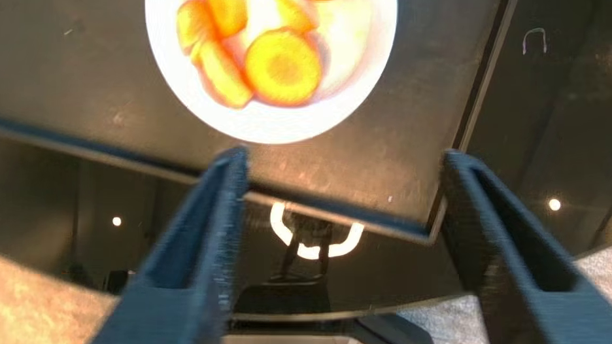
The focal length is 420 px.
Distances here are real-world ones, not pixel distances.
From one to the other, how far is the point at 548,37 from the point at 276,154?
6.63 inches

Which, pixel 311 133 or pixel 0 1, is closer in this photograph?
pixel 311 133

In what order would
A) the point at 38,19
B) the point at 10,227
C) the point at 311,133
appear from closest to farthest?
1. the point at 311,133
2. the point at 38,19
3. the point at 10,227

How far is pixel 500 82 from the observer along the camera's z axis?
235mm

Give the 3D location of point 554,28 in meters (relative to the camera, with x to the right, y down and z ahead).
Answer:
(0.135, -0.077, 0.223)

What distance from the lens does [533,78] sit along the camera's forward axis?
0.761ft

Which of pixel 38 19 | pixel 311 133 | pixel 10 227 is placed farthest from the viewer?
pixel 10 227

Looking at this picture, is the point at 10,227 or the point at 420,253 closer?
the point at 420,253

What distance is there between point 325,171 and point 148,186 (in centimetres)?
12.4

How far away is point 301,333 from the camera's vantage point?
1.822ft

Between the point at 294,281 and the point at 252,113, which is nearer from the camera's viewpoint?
the point at 252,113

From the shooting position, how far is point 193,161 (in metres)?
0.278

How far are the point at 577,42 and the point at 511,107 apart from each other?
0.152ft

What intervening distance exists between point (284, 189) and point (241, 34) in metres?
0.099

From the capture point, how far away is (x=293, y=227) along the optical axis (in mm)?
284

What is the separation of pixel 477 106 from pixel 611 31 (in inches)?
3.08

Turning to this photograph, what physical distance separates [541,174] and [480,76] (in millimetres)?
73

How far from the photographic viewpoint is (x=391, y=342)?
575 mm

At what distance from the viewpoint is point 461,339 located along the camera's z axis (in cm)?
79.3

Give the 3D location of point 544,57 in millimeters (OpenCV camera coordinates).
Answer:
(132, -63, 228)

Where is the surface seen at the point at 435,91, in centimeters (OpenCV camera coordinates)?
(7.4, -4.5, 23.6)

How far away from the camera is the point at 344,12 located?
0.739ft

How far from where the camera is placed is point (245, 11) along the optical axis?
0.755 ft
